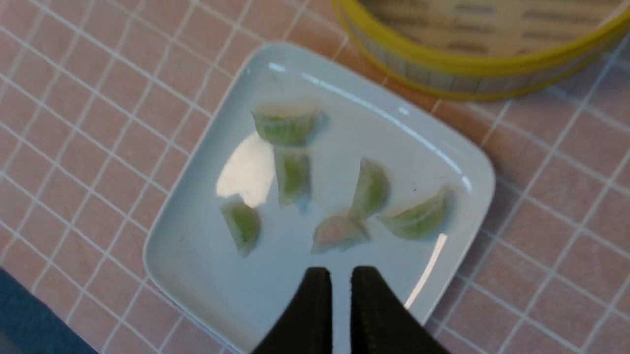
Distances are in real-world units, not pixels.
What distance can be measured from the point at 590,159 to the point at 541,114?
50 mm

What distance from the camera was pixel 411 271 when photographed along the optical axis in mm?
361

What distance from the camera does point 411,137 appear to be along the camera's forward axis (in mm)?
362

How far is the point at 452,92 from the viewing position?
0.35 metres

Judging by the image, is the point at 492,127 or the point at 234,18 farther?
the point at 234,18

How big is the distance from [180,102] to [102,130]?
8.4 centimetres

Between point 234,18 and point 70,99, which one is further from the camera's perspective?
point 70,99

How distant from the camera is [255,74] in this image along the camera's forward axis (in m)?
0.38

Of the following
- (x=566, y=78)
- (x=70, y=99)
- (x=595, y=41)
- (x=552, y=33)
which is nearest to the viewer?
(x=595, y=41)

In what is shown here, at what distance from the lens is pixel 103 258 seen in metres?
0.42

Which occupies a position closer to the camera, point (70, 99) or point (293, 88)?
point (293, 88)

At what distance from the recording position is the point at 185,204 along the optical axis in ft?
1.30

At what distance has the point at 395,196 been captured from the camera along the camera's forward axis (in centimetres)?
36.5

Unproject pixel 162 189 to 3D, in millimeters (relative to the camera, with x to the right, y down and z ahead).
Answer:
(-149, 4, 413)

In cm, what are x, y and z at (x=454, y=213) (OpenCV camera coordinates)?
(10.2, 2.2, 35.0)

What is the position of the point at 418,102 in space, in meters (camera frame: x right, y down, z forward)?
(0.078, -0.069, 0.369)

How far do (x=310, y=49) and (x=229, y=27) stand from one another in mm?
79

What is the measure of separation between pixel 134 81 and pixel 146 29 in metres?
0.05

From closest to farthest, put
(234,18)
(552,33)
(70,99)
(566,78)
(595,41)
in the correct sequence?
(595,41)
(552,33)
(566,78)
(234,18)
(70,99)

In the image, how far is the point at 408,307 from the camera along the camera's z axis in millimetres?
357

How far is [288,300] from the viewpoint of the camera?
0.38 metres

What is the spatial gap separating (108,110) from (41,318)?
214mm

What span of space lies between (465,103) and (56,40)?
0.39 metres
